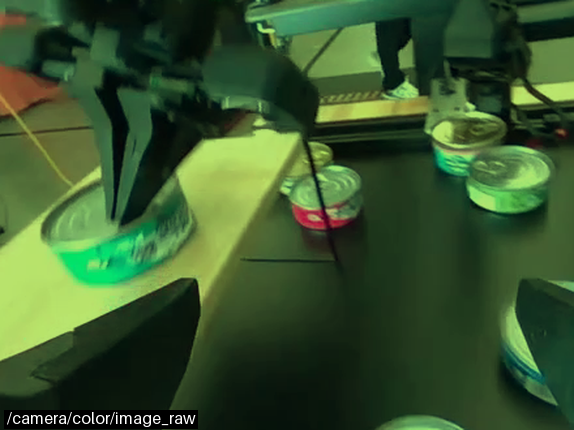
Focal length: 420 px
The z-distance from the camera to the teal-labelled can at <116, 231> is 0.244 m.
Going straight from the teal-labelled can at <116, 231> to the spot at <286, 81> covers 0.129 m.
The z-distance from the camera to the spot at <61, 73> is 0.252 m.
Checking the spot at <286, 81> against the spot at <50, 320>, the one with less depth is the spot at <286, 81>.
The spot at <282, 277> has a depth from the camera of 0.451 m.
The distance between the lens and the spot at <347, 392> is 0.321 m.
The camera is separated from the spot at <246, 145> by 0.375 m.
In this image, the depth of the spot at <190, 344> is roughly 0.102 m.
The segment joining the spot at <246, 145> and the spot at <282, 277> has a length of 0.151 m.
